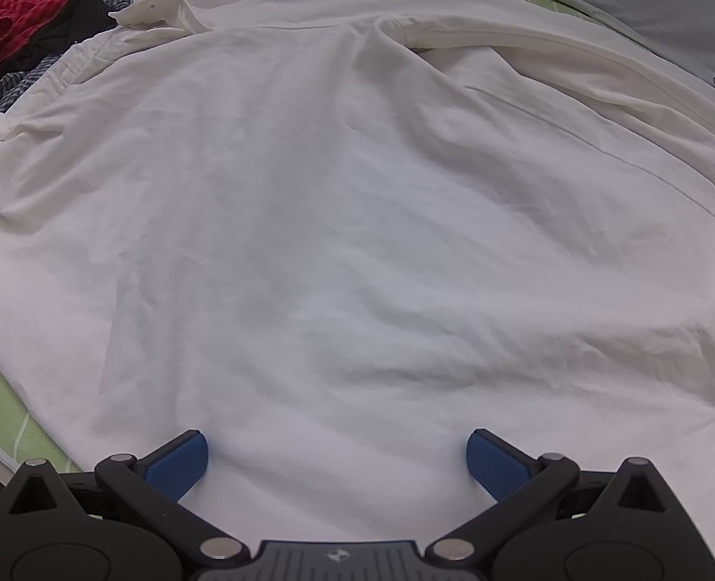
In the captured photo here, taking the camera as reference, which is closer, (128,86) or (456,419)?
(456,419)

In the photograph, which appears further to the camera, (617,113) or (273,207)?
(617,113)

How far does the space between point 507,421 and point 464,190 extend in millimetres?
111

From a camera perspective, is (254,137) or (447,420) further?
(254,137)

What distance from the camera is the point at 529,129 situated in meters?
0.216

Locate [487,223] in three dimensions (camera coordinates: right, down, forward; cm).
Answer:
(6.1, -3.2, 17.9)

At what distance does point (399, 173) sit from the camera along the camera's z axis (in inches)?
7.56

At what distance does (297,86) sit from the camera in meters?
0.213

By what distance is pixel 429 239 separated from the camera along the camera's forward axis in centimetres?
17.4

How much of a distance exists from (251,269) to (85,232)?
0.107 metres

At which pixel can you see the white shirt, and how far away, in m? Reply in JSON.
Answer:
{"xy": [338, 221], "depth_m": 0.177}

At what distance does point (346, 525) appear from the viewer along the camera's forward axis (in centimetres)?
12.1

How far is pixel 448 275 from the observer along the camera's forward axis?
165 millimetres

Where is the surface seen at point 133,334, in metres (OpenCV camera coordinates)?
(-0.096, 0.017, 0.152)

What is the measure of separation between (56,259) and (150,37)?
0.220m

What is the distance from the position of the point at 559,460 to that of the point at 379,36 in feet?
0.765

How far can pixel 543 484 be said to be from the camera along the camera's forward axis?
7.4 cm

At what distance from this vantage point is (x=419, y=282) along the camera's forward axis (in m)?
0.164
